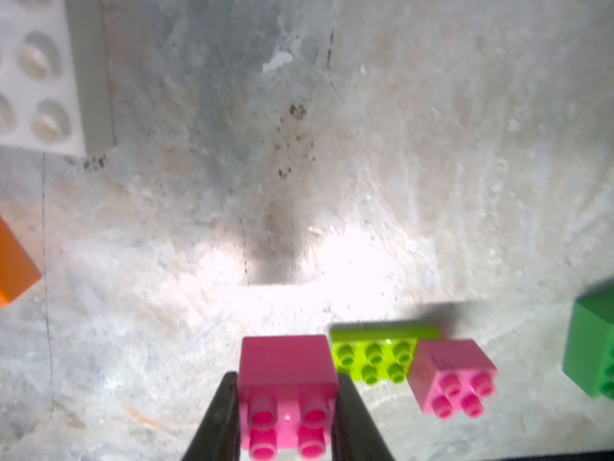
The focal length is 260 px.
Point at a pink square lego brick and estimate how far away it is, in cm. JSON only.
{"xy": [452, 375], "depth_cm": 13.5}
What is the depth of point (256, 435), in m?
0.088
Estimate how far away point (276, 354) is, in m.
0.101
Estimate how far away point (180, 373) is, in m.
0.160
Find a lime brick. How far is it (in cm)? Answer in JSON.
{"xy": [372, 351], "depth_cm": 14.7}
